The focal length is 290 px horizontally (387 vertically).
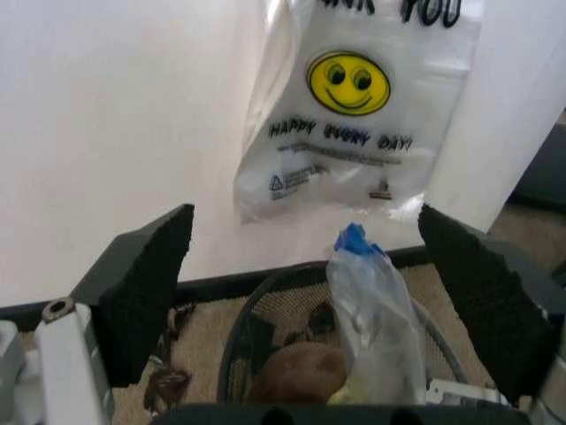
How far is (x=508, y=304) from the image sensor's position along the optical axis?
0.08 m

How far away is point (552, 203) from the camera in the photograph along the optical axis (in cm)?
85.9

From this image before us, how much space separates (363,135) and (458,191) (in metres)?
0.33

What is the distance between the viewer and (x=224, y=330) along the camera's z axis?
1.784 feet

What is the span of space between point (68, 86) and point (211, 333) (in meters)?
0.37

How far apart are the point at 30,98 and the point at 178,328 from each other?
1.131ft

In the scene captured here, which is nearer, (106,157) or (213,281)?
(106,157)

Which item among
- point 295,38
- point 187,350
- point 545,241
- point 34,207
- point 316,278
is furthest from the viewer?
point 545,241

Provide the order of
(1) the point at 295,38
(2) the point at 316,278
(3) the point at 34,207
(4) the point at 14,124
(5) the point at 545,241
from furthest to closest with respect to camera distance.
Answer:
(5) the point at 545,241
(2) the point at 316,278
(3) the point at 34,207
(4) the point at 14,124
(1) the point at 295,38

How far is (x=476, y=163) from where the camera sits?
0.58m

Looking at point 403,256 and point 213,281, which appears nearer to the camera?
point 213,281

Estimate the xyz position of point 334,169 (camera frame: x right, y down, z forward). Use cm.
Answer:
(8.4, -5.4, 45.4)

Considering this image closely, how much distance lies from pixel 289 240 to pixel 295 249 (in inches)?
1.01

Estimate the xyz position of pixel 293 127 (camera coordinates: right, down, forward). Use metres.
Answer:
(0.017, -0.095, 0.417)

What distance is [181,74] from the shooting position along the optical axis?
1.158ft

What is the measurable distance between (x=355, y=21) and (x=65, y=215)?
44.5 cm

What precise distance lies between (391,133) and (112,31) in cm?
36.6

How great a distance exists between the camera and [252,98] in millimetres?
339

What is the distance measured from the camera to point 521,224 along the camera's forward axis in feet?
2.82

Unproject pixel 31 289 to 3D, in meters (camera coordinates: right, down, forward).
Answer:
(-0.408, 0.090, 0.462)

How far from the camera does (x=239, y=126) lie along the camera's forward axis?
0.41 meters

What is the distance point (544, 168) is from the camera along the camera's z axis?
895 mm

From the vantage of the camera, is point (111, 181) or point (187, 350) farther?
point (187, 350)
